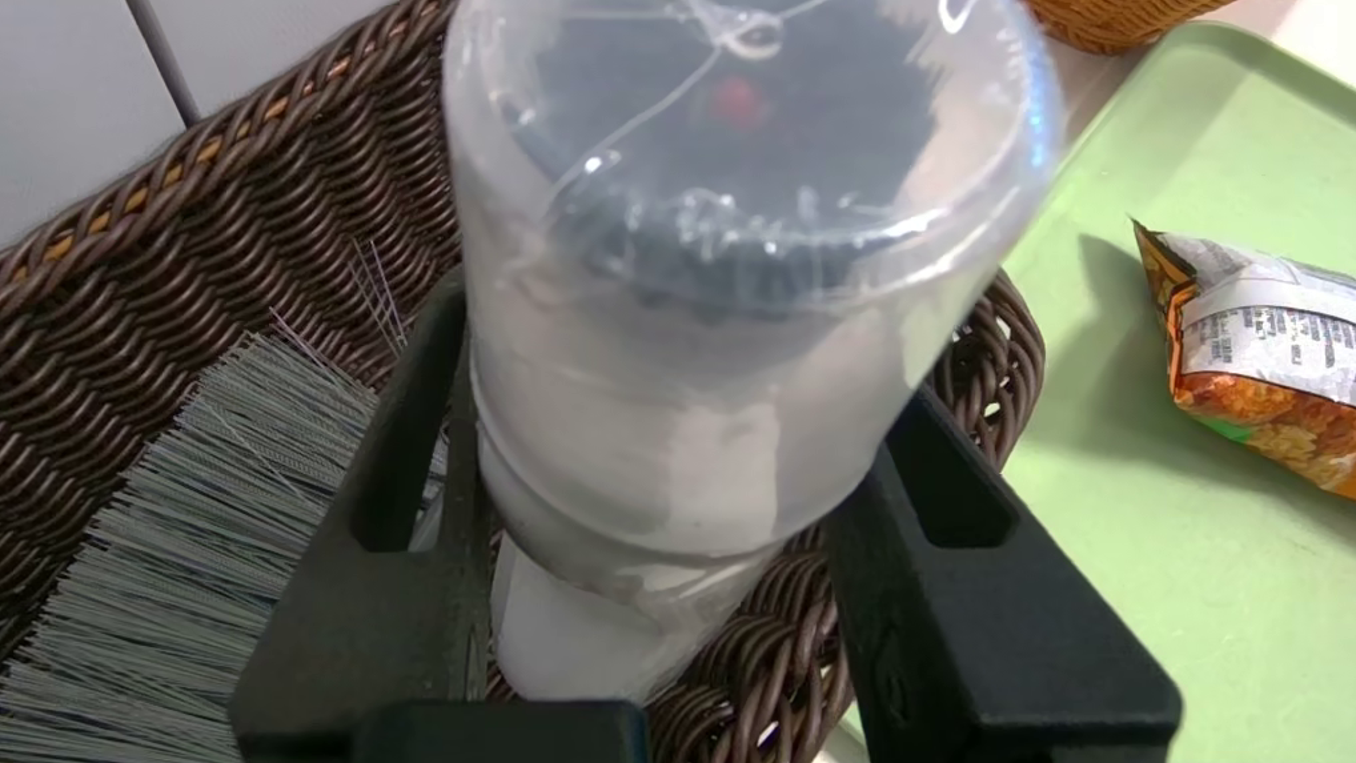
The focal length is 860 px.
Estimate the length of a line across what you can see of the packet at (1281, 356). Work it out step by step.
Actual size ≈ 6.6 cm
Edge pixels: (1255, 448), (1308, 265)
Apparent size = √((1308 − 1255)² + (448 − 265)²) = 191 px
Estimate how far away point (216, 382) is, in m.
0.192
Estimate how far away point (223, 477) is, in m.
0.188
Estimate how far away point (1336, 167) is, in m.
0.379
